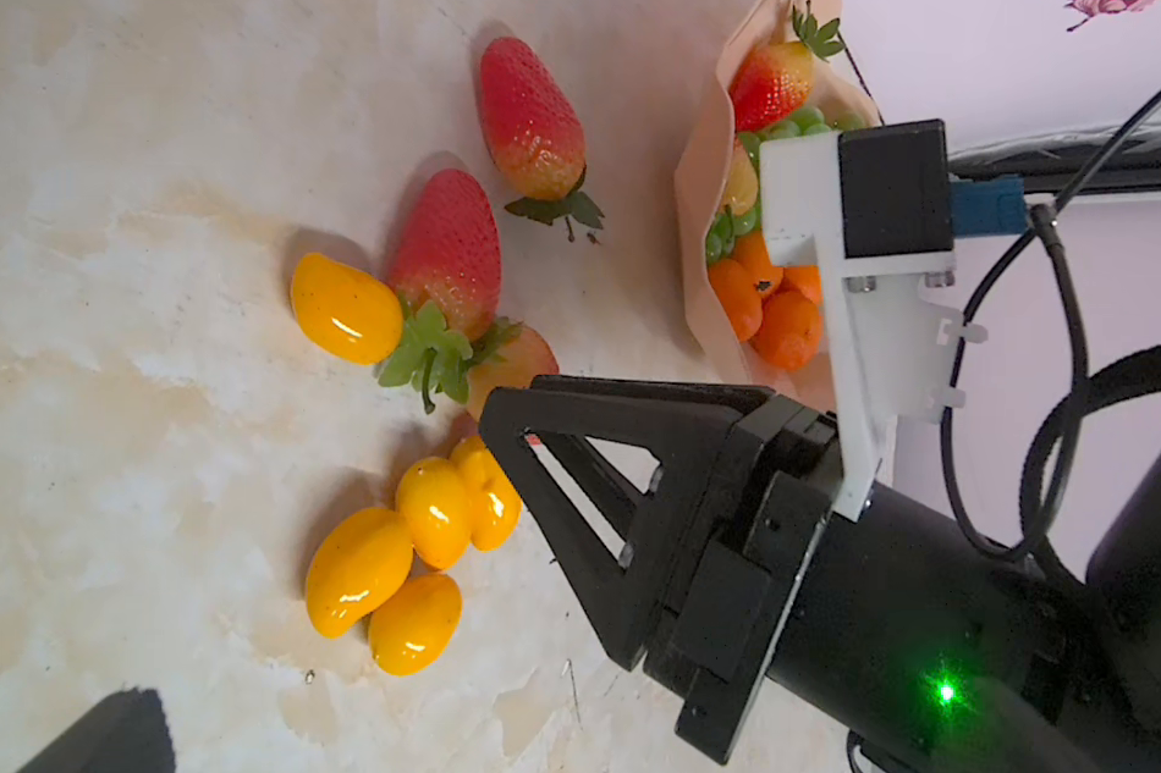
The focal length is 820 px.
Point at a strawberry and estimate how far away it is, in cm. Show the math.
Location: (531, 126)
Opposite edges: (490, 151), (580, 125)
Apparent size = sqrt((580 - 490)**2 + (151 - 125)**2) = 94 px
Physical size ~ 3.7 cm
Depth = focal length * physical size / apparent size = 820 * 3.7 / 94 = 32.3 cm
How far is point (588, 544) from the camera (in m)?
0.226
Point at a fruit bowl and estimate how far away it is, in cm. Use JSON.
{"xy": [702, 171], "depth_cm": 36.8}
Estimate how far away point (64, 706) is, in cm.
19.5
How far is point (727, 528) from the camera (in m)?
0.194
